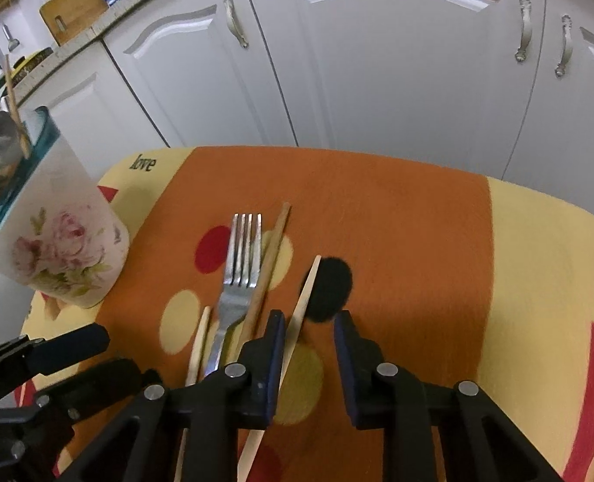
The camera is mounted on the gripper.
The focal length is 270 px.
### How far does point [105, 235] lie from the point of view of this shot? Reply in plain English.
The camera sees point [105, 235] at a depth of 168 mm.

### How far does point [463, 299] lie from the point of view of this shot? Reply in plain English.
The camera sees point [463, 299] at a depth of 116 mm.

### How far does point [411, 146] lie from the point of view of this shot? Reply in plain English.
The camera sees point [411, 146] at a depth of 453 mm.

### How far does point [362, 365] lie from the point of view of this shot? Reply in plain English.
The camera sees point [362, 365] at a depth of 80 mm.

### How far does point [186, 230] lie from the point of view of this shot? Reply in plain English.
The camera sees point [186, 230] at a depth of 189 mm.

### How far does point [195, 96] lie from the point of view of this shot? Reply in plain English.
The camera sees point [195, 96] at a depth of 536 mm.

